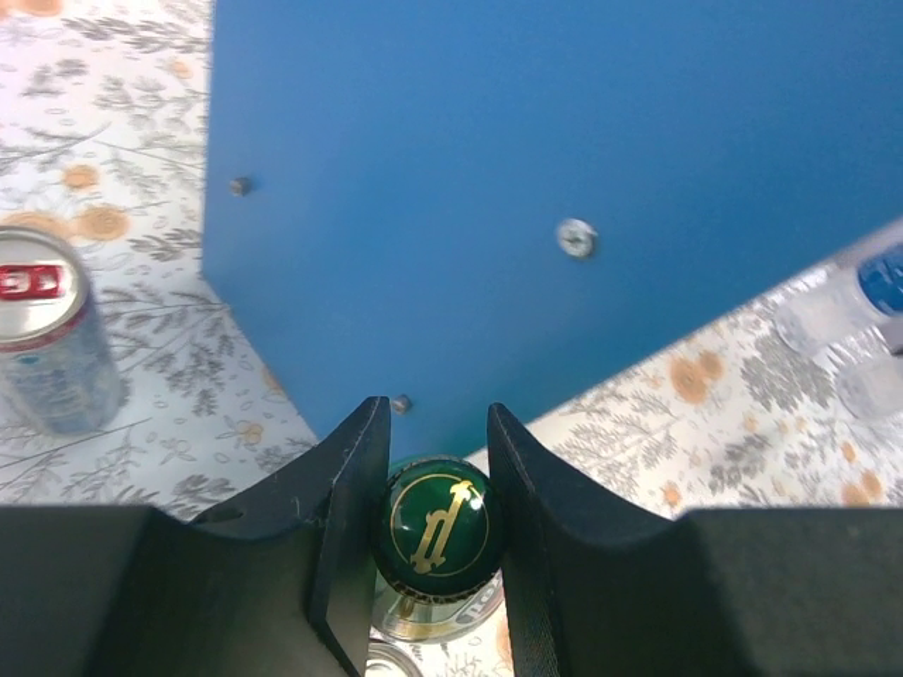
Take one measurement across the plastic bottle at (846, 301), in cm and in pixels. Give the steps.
True span ≈ 6.3 cm
Endpoints: (834, 274), (859, 330)
Apparent span = √((859 - 834)² + (330 - 274)²) = 61 px
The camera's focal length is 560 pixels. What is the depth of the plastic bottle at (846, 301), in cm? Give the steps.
Distance from the camera = focal length × true span / apparent span = 560 × 6.3 / 61 = 57.8 cm
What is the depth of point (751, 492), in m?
0.497
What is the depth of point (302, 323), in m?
0.294
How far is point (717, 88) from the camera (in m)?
0.102
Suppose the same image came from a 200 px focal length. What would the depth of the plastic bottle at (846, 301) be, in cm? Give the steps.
Distance from the camera = focal length × true span / apparent span = 200 × 6.3 / 61 = 20.7 cm
